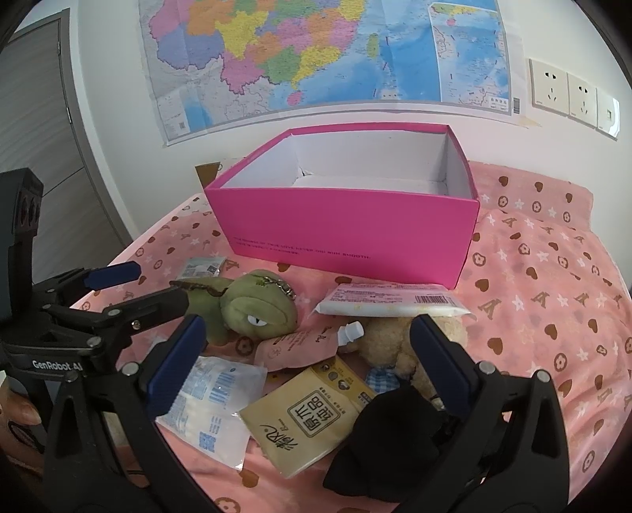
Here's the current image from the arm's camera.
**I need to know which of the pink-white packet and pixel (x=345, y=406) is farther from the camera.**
the pink-white packet

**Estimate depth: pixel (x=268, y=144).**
about 375 mm

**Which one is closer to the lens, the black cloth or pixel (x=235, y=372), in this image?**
the black cloth

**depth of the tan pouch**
about 110 mm

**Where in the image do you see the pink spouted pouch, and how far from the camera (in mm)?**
(x=300, y=343), 167 mm

